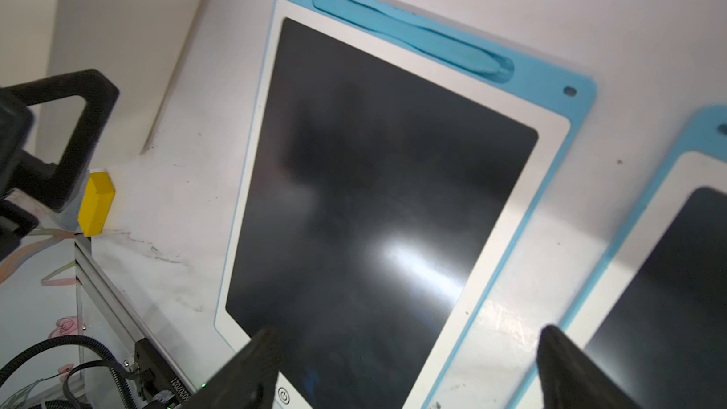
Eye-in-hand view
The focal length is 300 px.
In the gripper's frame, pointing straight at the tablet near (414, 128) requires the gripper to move up.
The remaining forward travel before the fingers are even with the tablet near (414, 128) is 3.4 inches.
